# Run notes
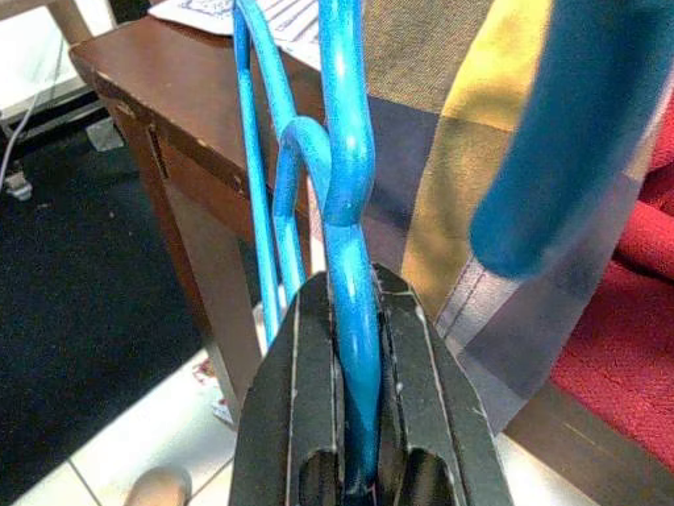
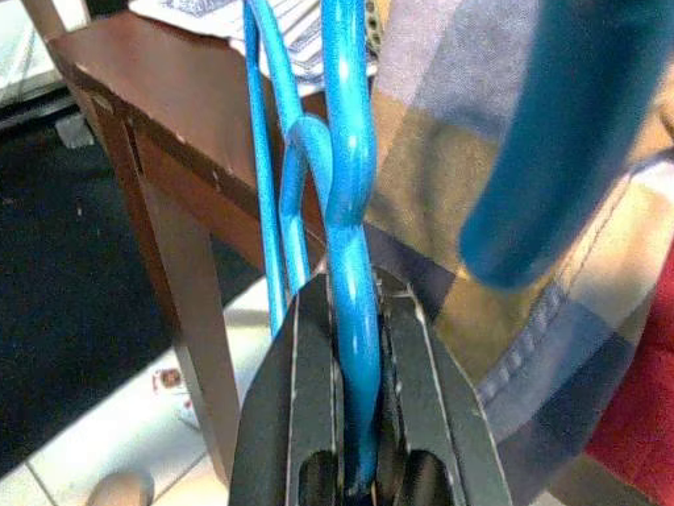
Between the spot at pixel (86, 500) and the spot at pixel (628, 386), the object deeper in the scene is the spot at pixel (86, 500).
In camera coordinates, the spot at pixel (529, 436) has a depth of 15.0cm.
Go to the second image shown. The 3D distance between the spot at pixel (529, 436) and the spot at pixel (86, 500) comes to 84.8cm.
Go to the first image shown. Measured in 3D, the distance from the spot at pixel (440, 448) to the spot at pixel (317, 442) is 1.5cm.
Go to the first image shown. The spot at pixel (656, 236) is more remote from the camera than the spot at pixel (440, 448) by 8.4cm.
